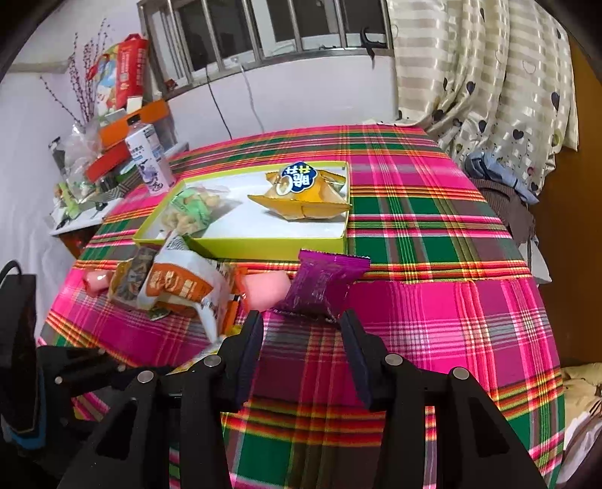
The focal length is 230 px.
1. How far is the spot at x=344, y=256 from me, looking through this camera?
Approximately 179 millimeters.
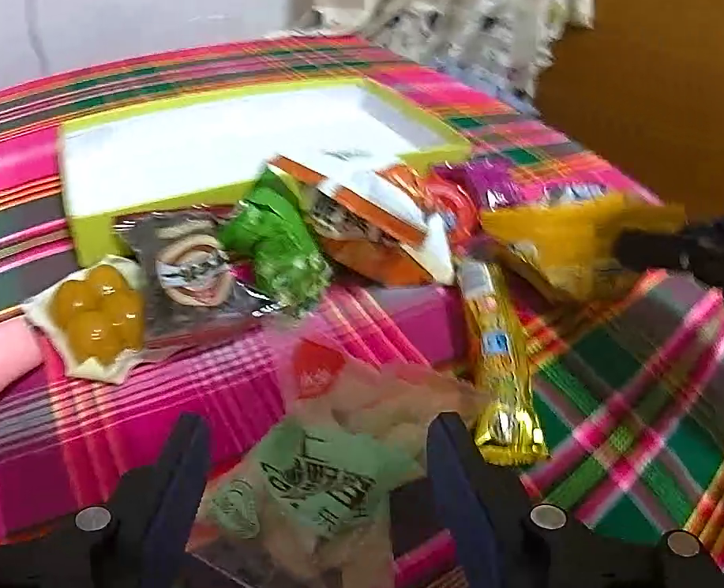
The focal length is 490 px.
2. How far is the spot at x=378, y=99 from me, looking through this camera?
Approximately 426 millimeters.
